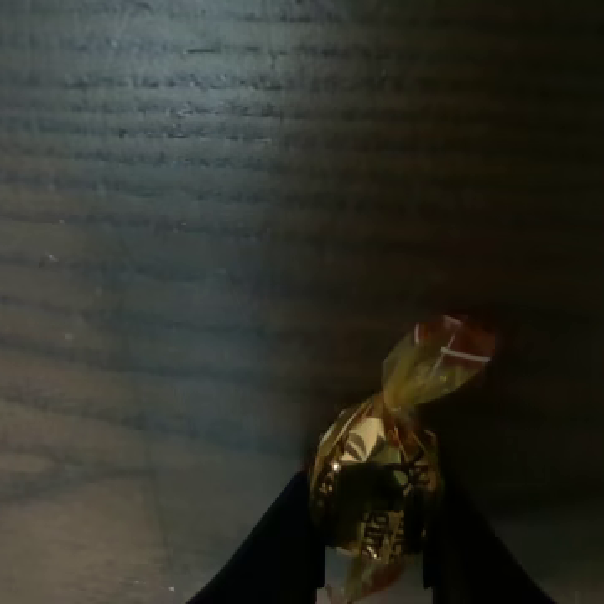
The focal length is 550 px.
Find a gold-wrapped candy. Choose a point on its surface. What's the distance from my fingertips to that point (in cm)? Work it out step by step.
Where the fingertips would meet: at (386, 476), depth ≈ 9.9 cm
Gold-wrapped candy: at (374, 477), depth ≈ 7.9 cm
Ahead = object depth − fingertip depth = 7.9 − 9.9 = -2.0 cm
Right of the fingertips ≈ -0.2 cm
Down from the fingertips ≈ -0.6 cm
Total distance = √(ahead² + right² + down²) = √((-2.0)² + (-0.2)² + (-0.6)²) = 2.1 cm
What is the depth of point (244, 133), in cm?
7.4
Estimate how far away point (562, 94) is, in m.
0.07
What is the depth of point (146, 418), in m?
0.09
